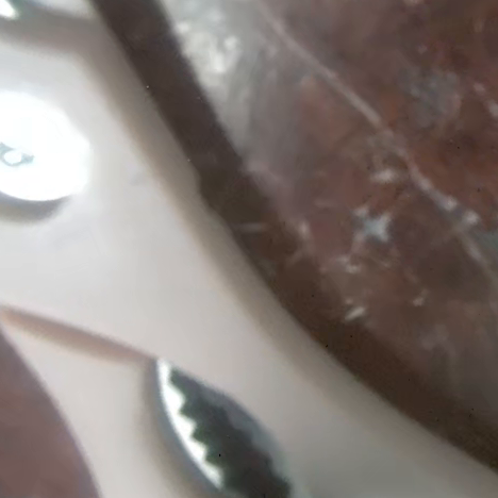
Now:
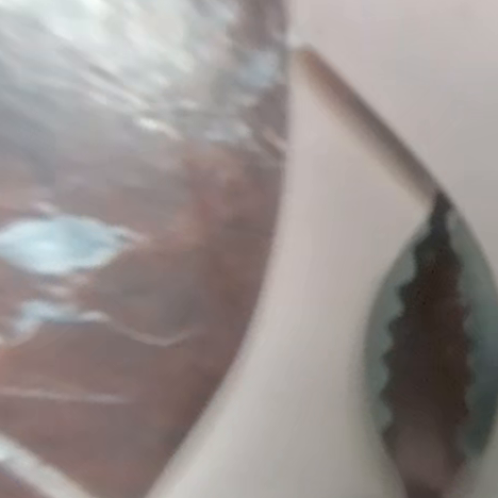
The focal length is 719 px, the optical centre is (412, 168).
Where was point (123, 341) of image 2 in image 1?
out of view
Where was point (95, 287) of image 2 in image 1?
out of view
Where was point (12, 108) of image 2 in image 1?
out of view
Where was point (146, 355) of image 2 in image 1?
out of view
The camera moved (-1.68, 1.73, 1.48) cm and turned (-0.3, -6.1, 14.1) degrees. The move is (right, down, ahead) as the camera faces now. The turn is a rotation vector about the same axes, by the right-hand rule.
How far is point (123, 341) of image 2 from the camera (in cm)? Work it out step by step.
Same point in image 1: out of view, so can't triangulate
Depth ~ 8.5 cm
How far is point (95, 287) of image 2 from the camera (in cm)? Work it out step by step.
Same point in image 1: out of view, so can't triangulate
Depth ~ 8.1 cm
